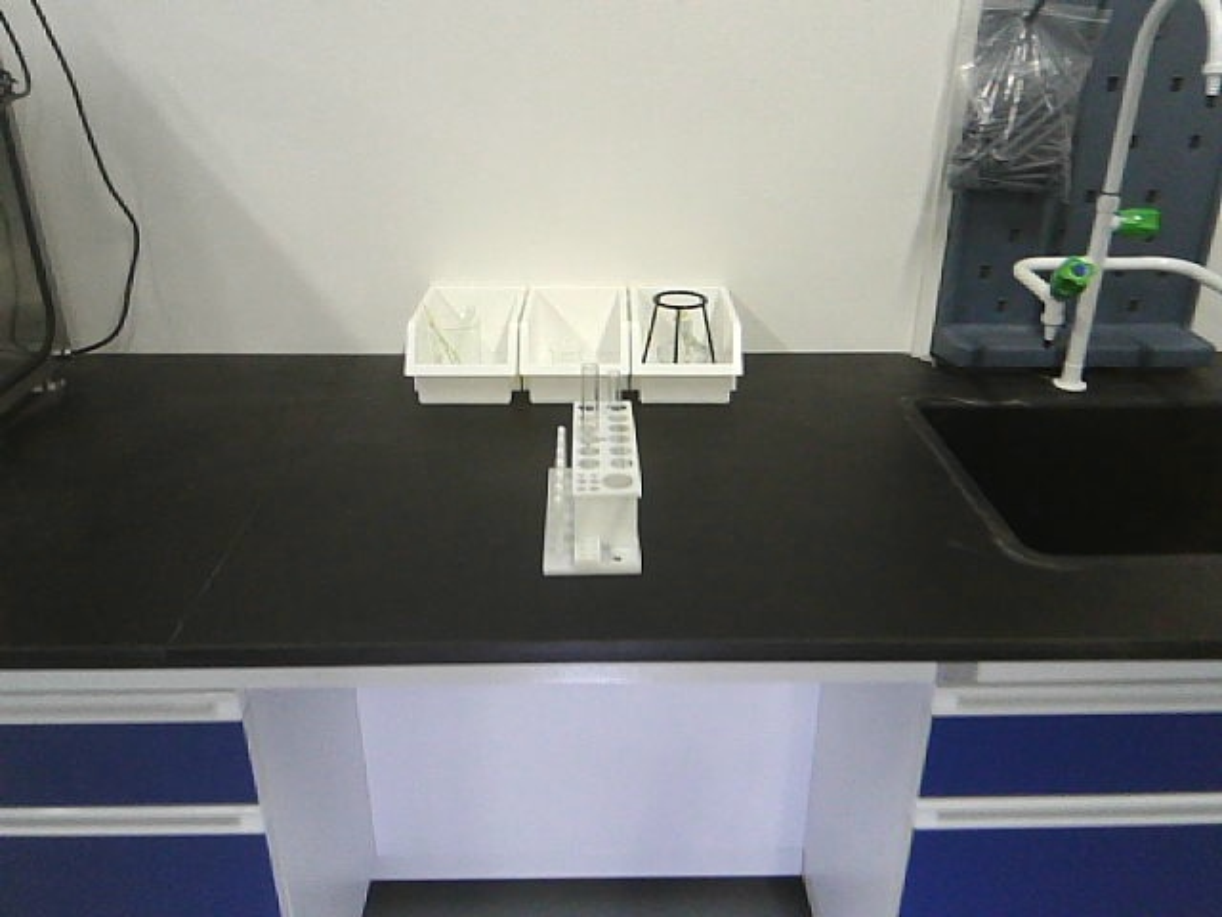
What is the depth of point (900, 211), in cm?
148.0
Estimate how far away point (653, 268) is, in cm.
149.4
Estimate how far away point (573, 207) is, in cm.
145.8
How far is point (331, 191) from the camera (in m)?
1.462
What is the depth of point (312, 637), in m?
0.899
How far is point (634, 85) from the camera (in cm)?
138.8
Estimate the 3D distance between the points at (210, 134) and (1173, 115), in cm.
142.2
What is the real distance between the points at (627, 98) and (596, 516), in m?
0.710
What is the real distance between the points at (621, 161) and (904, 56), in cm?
44.3
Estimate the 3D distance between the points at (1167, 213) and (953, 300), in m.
0.335
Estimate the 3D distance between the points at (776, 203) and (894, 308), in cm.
26.5
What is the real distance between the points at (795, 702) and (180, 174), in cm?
124.1
